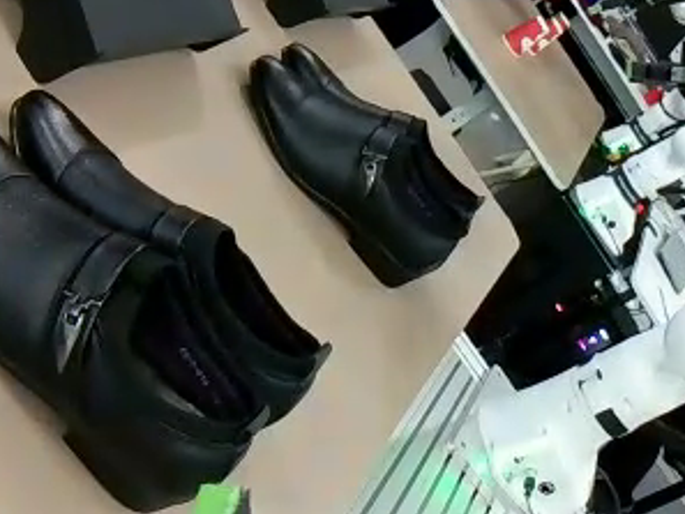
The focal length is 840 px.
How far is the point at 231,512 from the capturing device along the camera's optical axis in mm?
133

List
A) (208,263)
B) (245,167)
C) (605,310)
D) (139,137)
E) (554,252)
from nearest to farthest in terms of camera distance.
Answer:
(208,263)
(139,137)
(245,167)
(554,252)
(605,310)

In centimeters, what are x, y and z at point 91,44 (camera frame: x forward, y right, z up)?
(57.5, -18.5, 15.1)

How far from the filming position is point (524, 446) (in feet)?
3.43

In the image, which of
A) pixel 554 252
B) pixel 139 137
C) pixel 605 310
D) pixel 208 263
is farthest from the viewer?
pixel 605 310

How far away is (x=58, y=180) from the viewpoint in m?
0.52

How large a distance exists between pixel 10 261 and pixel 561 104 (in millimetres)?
2195

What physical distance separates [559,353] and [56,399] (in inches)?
105.35

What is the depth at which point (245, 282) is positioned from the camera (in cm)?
53.3

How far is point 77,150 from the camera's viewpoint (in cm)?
53.4

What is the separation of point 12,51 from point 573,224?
166.4 centimetres

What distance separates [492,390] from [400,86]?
0.45 m

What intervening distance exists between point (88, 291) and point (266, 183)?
35.9 centimetres

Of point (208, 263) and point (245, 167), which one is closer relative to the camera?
point (208, 263)

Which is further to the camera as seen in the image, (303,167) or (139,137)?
(303,167)

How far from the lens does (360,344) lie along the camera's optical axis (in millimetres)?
761

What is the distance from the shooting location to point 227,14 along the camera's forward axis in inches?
29.28

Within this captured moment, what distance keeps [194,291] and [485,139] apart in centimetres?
212.8

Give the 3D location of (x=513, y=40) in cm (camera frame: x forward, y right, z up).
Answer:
(227.9, 47.0, 61.7)

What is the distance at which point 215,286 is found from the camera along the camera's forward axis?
494mm

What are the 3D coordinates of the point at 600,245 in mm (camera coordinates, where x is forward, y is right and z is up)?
(2043, 650, 30)

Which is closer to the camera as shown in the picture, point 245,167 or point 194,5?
point 194,5

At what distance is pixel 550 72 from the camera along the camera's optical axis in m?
2.54
